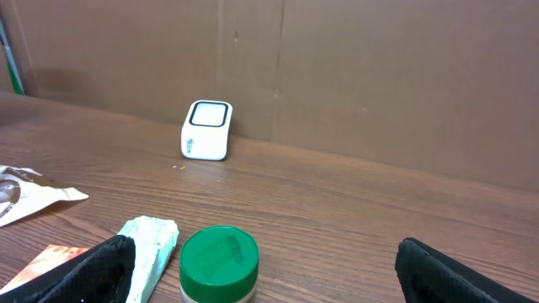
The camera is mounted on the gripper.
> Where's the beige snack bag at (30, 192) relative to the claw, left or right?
left
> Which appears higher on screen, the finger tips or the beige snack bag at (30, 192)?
the beige snack bag at (30, 192)
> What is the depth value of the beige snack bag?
~36.1 cm
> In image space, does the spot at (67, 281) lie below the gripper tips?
yes
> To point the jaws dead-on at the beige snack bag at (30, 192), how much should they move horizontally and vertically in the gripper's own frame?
31.7 cm to the left / 13.0 cm down
